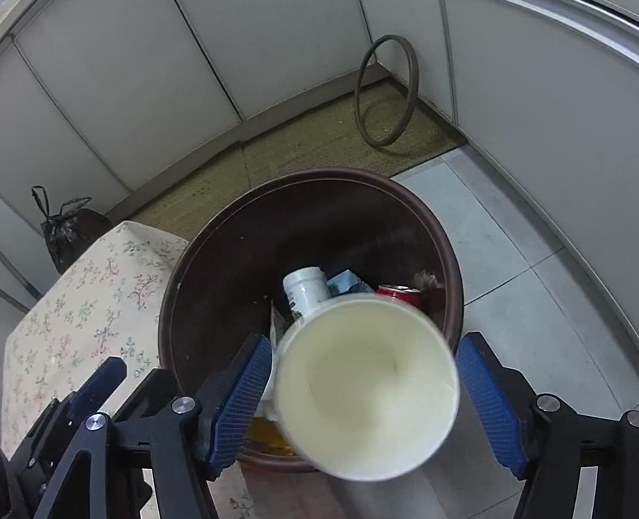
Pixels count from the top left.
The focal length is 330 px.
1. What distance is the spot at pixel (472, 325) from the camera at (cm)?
Approx. 44.6 cm
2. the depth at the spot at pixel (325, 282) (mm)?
Approx. 381 mm
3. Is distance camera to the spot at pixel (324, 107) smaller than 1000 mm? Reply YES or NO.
YES
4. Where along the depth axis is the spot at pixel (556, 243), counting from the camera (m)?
Approx. 0.452 m
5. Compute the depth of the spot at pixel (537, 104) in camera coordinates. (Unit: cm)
Approx. 30.3 cm
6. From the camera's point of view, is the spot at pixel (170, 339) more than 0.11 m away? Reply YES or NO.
YES
